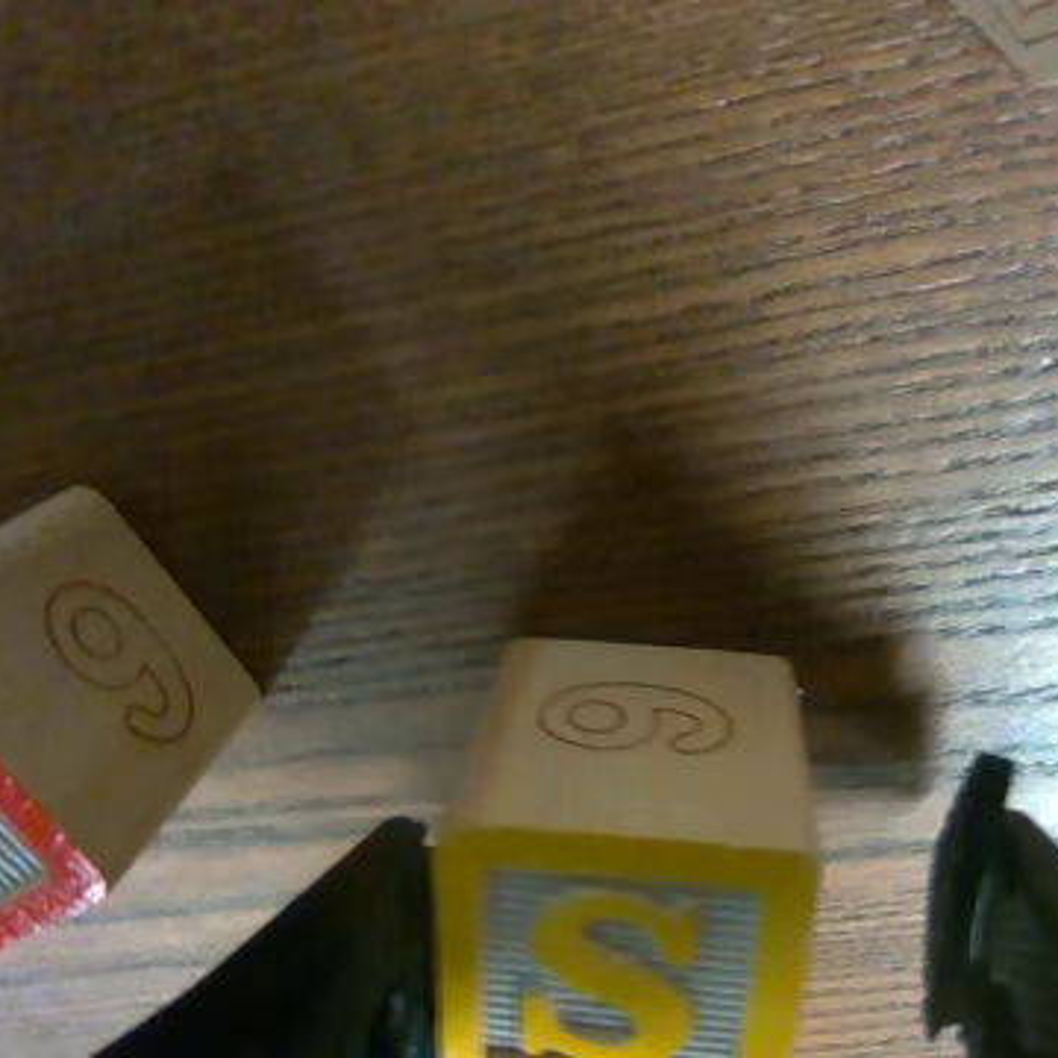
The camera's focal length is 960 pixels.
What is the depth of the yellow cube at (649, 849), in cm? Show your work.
Real span: about 2.8 cm
Edges: (439, 849), (812, 849)
Apparent span = 812 - 439 = 373 px
Distance = focal length * real span / apparent span = 960 * 2.8 / 373 = 7.2 cm
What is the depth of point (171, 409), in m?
0.095
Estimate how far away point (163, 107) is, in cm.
8.5
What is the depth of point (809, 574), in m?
0.097
